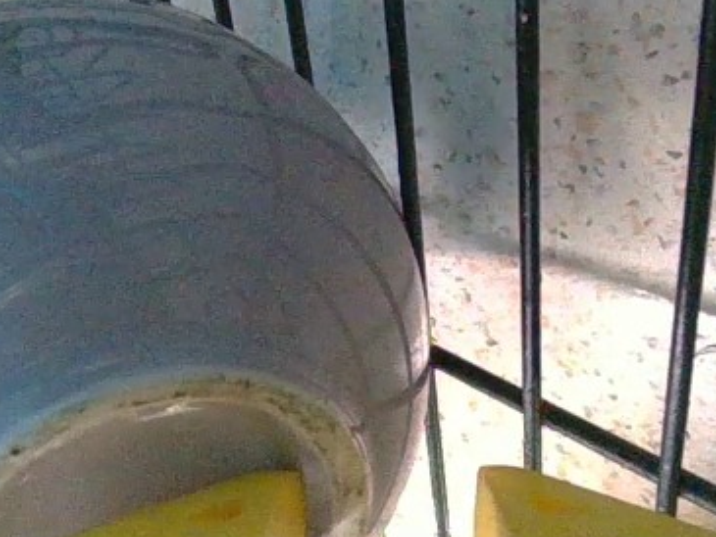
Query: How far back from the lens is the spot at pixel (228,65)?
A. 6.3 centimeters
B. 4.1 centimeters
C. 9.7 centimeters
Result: C.
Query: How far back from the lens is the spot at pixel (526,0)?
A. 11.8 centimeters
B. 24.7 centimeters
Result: A.
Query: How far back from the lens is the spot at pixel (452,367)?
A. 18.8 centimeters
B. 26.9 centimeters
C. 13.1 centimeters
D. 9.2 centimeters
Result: A.
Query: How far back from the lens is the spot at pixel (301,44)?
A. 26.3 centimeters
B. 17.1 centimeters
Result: B.
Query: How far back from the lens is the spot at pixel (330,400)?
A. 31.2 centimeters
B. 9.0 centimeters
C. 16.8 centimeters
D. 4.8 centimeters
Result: B.
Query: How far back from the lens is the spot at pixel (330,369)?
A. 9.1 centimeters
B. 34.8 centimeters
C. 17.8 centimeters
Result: A.
